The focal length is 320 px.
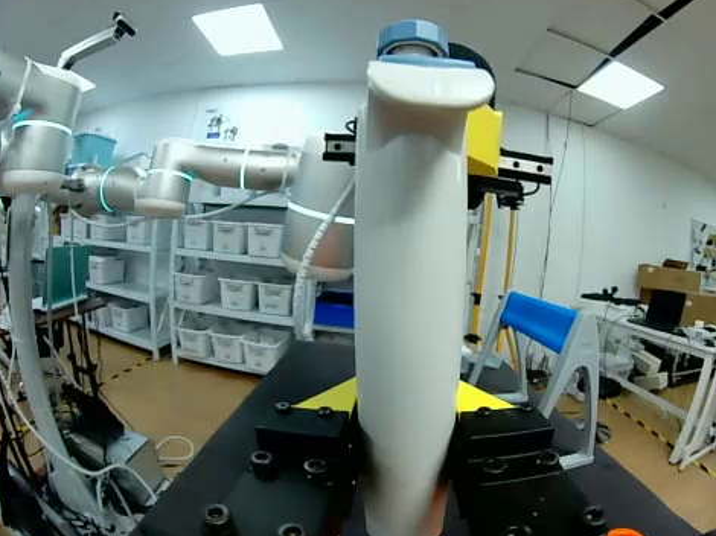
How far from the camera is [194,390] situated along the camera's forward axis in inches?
78.39

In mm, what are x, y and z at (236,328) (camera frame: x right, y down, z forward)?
(-1040, 503, 2572)

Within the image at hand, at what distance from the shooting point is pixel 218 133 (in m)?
2.783

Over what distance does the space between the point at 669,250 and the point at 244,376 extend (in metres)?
4.665

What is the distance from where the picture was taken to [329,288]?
9.109ft

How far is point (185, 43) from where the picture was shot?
1.913 metres

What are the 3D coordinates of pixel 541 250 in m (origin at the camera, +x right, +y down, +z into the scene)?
(1.661, -0.160, 2.587)

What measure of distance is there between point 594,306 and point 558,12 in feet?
7.165

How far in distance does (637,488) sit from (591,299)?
2.357m

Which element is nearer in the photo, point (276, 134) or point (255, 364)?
point (255, 364)

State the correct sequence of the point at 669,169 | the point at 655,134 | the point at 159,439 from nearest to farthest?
the point at 159,439 < the point at 655,134 < the point at 669,169

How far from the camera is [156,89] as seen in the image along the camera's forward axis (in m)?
2.660

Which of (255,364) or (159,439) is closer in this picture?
(159,439)

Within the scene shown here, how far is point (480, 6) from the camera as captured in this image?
135.8cm

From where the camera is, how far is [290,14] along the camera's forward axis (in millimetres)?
1676

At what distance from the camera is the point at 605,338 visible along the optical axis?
2.412 metres

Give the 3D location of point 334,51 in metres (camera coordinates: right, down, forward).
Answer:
(-0.255, -1.725, 2.155)

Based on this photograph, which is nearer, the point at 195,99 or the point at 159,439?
the point at 159,439

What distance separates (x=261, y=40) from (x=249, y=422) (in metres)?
2.525

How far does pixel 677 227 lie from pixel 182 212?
4.581m

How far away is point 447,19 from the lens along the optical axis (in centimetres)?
156.5

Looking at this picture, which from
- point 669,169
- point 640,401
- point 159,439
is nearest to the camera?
point 159,439

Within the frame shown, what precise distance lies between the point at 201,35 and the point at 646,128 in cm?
423.8
